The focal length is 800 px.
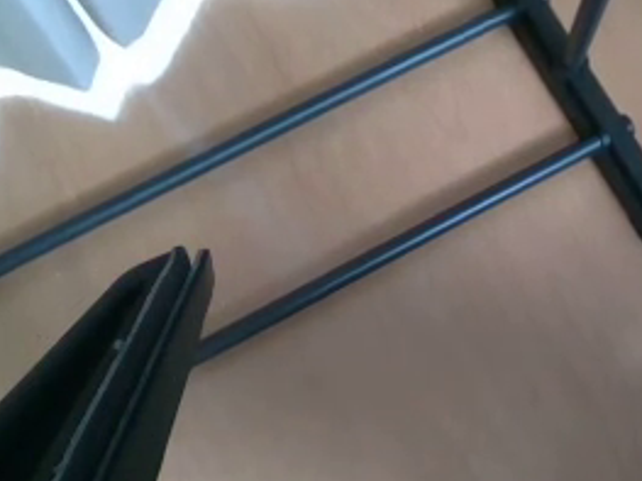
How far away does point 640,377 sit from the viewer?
0.713 metres

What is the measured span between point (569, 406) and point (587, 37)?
13.34 inches

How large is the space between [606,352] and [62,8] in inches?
22.73

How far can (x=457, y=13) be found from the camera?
845 mm

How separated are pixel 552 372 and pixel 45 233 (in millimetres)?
495

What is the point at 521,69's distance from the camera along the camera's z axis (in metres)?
0.815

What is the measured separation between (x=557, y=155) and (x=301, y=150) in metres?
0.253

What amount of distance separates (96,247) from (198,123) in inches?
6.24

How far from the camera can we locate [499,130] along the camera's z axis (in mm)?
800

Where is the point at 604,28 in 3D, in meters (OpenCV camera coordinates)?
(0.295, -0.223, 0.819)

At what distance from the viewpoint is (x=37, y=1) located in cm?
71.7

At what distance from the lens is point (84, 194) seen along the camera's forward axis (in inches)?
32.65

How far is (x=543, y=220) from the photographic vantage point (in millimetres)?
768

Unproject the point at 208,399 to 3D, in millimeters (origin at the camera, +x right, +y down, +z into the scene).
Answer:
(-102, 147, 755)

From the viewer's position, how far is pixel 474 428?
0.719m

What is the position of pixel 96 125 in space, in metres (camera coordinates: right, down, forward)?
(-0.219, -0.113, 0.848)

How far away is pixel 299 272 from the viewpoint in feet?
2.564

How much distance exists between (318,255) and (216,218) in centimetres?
10.7
